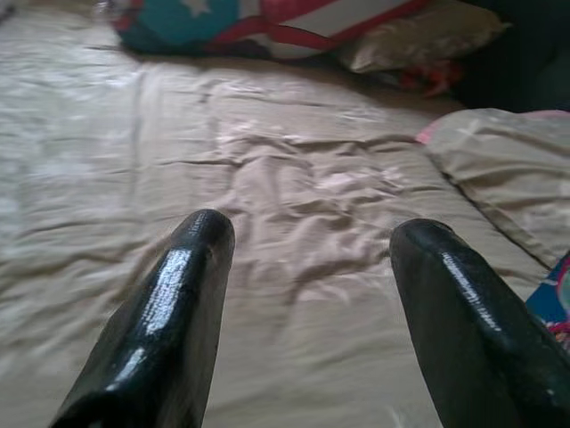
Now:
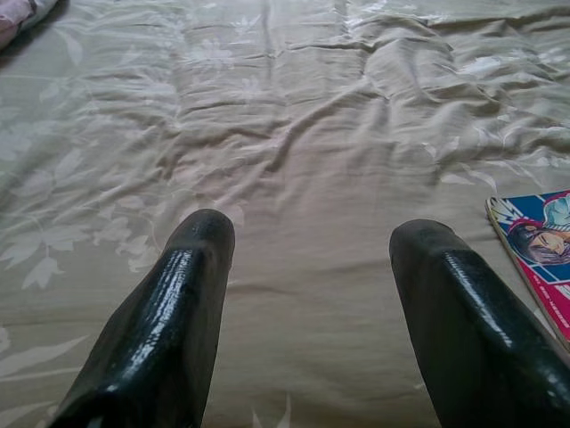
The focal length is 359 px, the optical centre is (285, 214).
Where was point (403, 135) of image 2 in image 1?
[263, 253]
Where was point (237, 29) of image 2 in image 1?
[103, 143]
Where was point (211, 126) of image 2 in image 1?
[52, 251]
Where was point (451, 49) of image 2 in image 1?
[312, 165]
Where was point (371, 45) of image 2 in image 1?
[239, 161]
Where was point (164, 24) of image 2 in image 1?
[18, 134]
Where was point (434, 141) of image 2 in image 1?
[292, 257]
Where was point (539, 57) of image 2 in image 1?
[382, 174]
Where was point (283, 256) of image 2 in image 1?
hidden
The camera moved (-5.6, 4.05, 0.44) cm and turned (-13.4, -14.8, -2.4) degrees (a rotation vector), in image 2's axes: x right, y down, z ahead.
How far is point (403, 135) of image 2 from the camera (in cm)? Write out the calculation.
Match in image 1: (263, 253)
Lens distortion: small
With the camera's turn undone = (263, 253) rotated by (13.4, 14.8, 2.4) degrees = (357, 169)
Disparity in x = 357 − 403 = -46 px
Pixels from centre = 357 − 285 = 72 px
Depth = (focal length × move right − pixels from centre × move ahead) ÷ disparity = (359 × (-5.6) − 72 × 0.44) ÷ (-46) = (-2010.4 − 31.68) ÷ (-46) = -2042.08 ÷ (-46) = 44.4 cm
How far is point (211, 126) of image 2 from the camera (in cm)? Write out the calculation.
Match in image 1: (52, 251)
Lens distortion: small
With the camera's turn undone = (52, 251) rotated by (13.4, 14.8, 2.4) degrees = (167, 160)
Disparity in x = 167 − 211 = -44 px
Pixels from centre = 167 − 285 = -118 px
Depth = (focal length × move right − pixels from centre × move ahead) ÷ disparity = (359 × (-5.6) − (-118) × 0.44) ÷ (-44) = (-2010.4 − (-51.92)) ÷ (-44) = -1958.48 ÷ (-44) = 44.5 cm
